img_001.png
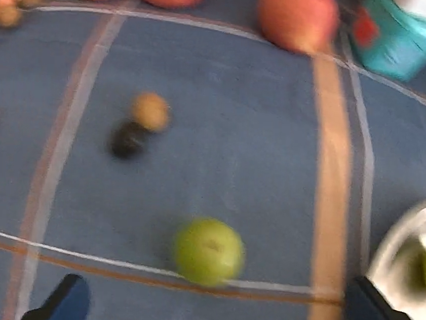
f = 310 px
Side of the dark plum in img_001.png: left.
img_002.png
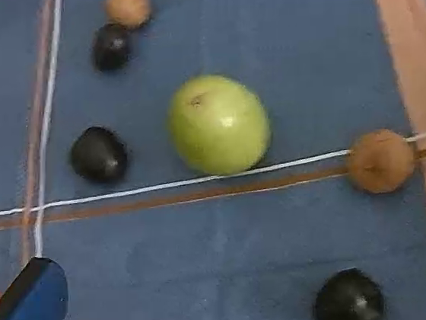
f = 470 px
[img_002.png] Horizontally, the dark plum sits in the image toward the right.
